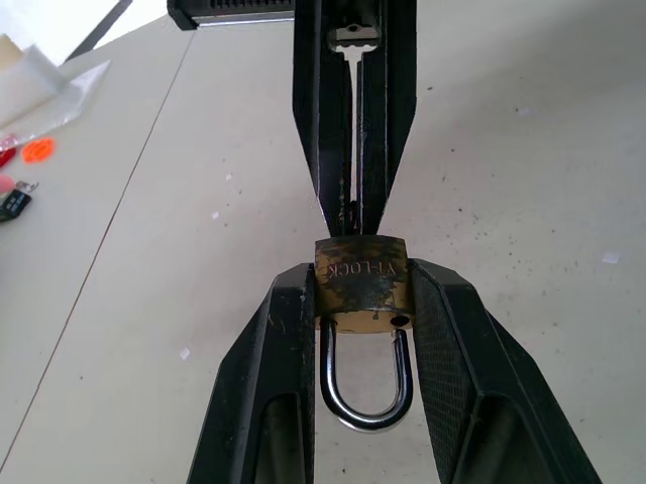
What width must the gripper clear to close on the brass padlock seen at (361, 269) in cm? Return JSON. -> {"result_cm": 2.1}
Give the depth of the brass padlock seen at (361, 269) relative to the camera. [cm] Return JSON. -> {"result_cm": 9.0}
